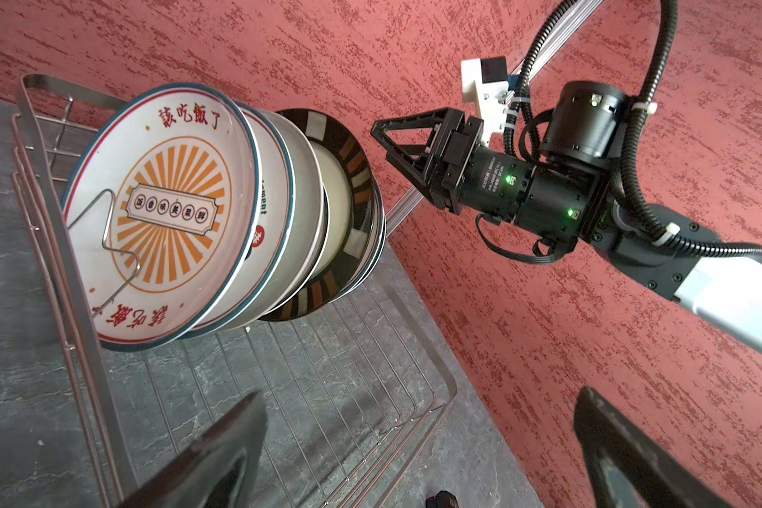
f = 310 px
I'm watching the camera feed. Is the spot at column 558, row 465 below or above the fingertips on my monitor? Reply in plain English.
In the 2D image, the spot at column 558, row 465 is below the fingertips.
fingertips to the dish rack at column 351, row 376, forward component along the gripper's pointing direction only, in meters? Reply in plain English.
Counting only the direction the gripper points, the dish rack at column 351, row 376 is ahead of the jaw tips by 0.241 m.
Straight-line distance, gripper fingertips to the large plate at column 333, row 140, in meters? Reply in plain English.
Straight-line range from the fingertips to the large plate at column 333, row 140: 0.305 m.
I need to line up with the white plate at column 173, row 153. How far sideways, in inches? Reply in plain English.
The side offset from the fingertips to the white plate at column 173, row 153 works out to 8.3 in left.
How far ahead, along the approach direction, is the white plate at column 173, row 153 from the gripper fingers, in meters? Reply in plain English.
Ignoring sideways offset, the white plate at column 173, row 153 is ahead of the fingertips along the gripper's pointing direction by 0.211 m.
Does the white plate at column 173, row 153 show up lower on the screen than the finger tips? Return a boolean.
False.
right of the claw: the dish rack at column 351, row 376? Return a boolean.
false
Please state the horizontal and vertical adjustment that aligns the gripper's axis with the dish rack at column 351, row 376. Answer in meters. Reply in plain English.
The in-plane displacement from the gripper axis to the dish rack at column 351, row 376 amounts to 0.092 m left and 0.276 m down.
